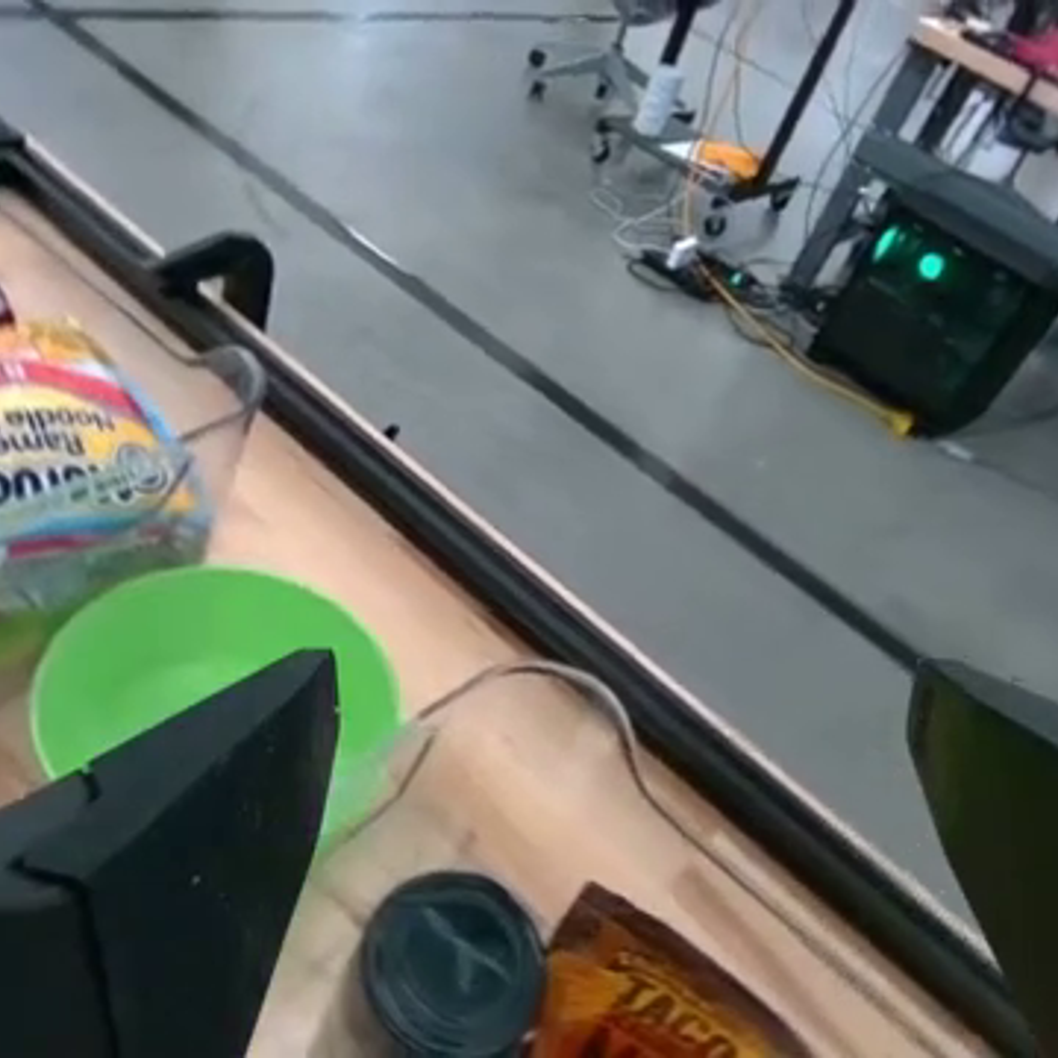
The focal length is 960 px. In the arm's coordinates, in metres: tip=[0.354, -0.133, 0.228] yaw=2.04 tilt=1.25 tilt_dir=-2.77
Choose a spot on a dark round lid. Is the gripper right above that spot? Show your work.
Dark round lid: pixel (454, 959)
Going straight down, the gripper lands: below the picture
Offset right in the picture ≈ 0.008 m
Offset up in the picture ≈ 0.033 m
Picture right, in the arm's axes = (cos(yaw), sin(yaw)) = (cos(2.04), sin(2.04)) = (-0.452, 0.892)
Picture up, in the arm's axes = (-sin(yaw), cos(yaw)) = (-0.892, -0.452)
Move = offset right * picture right + offset up * picture up = 0.008 * (-0.452, 0.892) + 0.033 * (-0.892, -0.452) = (-0.033, -0.008) m
Goal = tip + move = (0.354, -0.133) + (-0.033, -0.008) = (0.321, -0.141) m
Length of the move = sqrt((-0.033)^2 + (-0.008)^2) = 0.034 m
Lined up (within 0.02 m)? 0.034 >= 0.02, so no
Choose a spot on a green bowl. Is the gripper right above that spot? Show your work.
Green bowl: pixel (183, 630)
Going straight down, the gripper lands: below the picture
Offset right in the picture ≈ -0.092 m
Offset up in the picture ≈ 0.182 m
Picture right, in the arm's axes = (cos(yaw), sin(yaw)) = (cos(2.04), sin(2.04)) = (-0.452, 0.892)
Picture up, in the arm's axes = (-sin(yaw), cos(yaw)) = (-0.892, -0.452)
Move = offset right * picture right + offset up * picture up = -0.092 * (-0.452, 0.892) + 0.182 * (-0.892, -0.452) = (-0.121, -0.164) m
Goal = tip + move = (0.354, -0.133) + (-0.121, -0.164) = (0.233, -0.297) m
Length of the move = sqrt((-0.121)^2 + (-0.164)^2) = 0.204 m
Lined up (within 0.02 m)? 0.204 >= 0.02, so no
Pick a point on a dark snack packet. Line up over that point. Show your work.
Dark snack packet: pixel (642, 1000)
Going straight down, the gripper lands: below the picture
Offset right in the picture ≈ 0.065 m
Offset up in the picture ≈ 0.041 m
Picture right, in the arm's axes = (cos(yaw), sin(yaw)) = (cos(2.04), sin(2.04)) = (-0.452, 0.892)
Picture up, in the arm's axes = (-sin(yaw), cos(yaw)) = (-0.892, -0.452)
Move = offset right * picture right + offset up * picture up = 0.065 * (-0.452, 0.892) + 0.041 * (-0.892, -0.452) = (-0.066, 0.039) m
Goal = tip + move = (0.354, -0.133) + (-0.066, 0.039) = (0.288, -0.094) m
Length of the move = sqrt((-0.066)^2 + 0.039^2) = 0.077 m
Lined up to begin with (within 0.02 m)? 0.077 >= 0.02, so no
